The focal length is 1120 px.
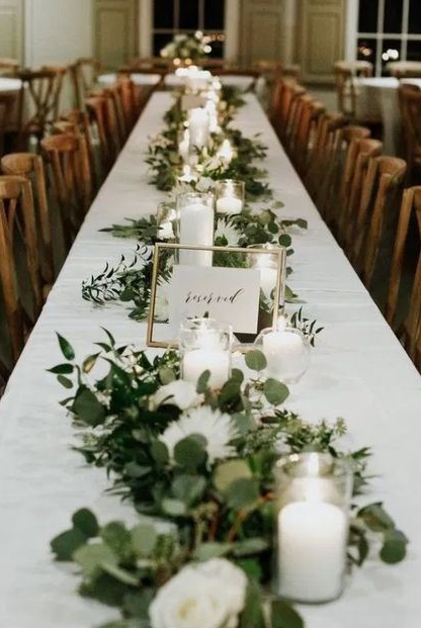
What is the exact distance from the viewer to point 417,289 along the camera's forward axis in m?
3.02

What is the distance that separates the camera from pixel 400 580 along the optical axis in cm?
133

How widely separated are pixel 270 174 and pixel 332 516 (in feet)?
11.3

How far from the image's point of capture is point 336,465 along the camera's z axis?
131 cm

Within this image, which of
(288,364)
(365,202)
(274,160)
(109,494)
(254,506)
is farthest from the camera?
(274,160)

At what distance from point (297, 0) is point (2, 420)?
436 inches

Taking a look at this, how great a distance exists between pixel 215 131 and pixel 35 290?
1.84 meters

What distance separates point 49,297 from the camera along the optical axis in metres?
2.58

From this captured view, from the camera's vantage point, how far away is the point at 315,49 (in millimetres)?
12256

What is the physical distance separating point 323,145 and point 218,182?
2.32 metres

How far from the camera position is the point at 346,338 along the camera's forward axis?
2.32 m

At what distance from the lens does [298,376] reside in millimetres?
2012

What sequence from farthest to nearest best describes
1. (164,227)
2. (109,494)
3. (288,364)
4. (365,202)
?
1. (365,202)
2. (164,227)
3. (288,364)
4. (109,494)

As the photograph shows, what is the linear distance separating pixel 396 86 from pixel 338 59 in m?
3.00

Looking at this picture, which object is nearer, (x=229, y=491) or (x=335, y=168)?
(x=229, y=491)

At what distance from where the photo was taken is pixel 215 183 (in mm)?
3329

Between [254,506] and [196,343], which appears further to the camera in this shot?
[196,343]

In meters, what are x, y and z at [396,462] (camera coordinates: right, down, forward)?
(0.28, 0.22, 1.68)

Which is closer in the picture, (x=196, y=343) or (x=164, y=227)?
(x=196, y=343)

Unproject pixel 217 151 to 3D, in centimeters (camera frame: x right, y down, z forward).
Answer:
(3, -63, 428)

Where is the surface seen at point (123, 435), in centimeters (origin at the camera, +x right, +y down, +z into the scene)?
(-12, 17, 155)

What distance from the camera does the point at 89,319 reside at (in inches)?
94.2

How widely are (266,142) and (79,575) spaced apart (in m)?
4.59
